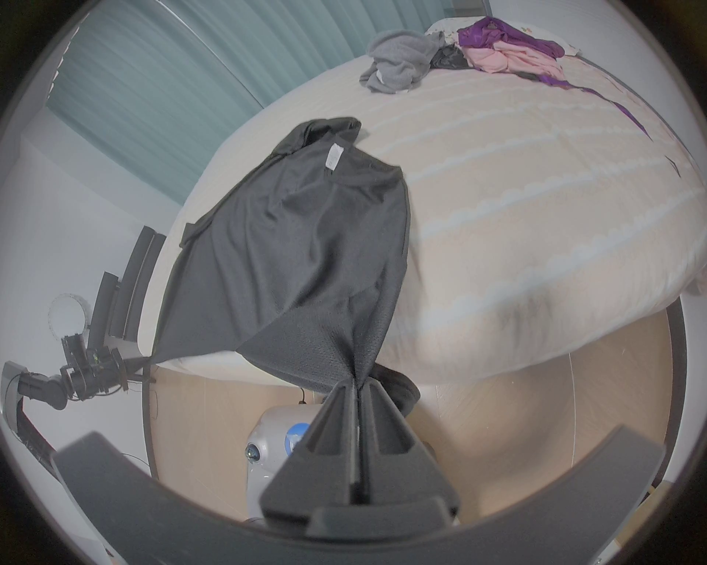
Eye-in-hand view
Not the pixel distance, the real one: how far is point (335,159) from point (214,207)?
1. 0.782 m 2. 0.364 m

2.

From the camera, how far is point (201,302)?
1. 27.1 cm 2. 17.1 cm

1.

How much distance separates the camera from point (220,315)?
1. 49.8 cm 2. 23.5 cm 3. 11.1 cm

2.

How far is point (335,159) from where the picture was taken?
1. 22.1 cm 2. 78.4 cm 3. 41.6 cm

1.

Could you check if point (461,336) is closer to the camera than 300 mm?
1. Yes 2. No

1.

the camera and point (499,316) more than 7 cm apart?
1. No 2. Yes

2.

